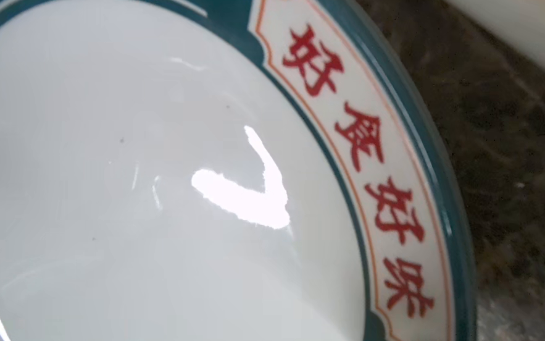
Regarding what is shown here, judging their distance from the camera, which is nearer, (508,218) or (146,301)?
(508,218)

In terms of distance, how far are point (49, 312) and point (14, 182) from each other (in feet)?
0.140

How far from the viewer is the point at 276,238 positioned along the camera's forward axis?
11.4 cm

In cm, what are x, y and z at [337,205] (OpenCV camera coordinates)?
(1.7, 0.8, 10.0)

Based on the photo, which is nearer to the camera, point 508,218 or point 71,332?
point 508,218

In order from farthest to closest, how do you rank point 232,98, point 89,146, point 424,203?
point 89,146 > point 232,98 > point 424,203

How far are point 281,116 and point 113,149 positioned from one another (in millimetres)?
55

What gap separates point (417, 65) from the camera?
0.100 metres

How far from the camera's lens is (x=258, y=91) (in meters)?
0.103

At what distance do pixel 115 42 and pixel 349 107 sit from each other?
0.067 meters

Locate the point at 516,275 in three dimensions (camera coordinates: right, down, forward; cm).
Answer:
(6.5, 2.6, 10.1)

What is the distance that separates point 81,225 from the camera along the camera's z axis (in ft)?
0.466

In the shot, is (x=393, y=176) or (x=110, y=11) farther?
(x=110, y=11)

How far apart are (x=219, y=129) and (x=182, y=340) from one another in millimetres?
66

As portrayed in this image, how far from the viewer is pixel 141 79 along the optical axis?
118 millimetres

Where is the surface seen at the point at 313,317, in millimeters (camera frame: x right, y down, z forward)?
(12, 38, 114)

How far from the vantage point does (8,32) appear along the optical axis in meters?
0.128

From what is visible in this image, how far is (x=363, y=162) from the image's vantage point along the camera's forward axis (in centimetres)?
9.1

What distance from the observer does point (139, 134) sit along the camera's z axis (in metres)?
0.124

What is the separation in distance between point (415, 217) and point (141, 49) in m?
0.080

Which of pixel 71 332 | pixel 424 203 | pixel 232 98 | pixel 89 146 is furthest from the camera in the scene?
pixel 71 332

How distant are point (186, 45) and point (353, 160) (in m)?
0.051

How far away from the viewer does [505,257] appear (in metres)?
0.101
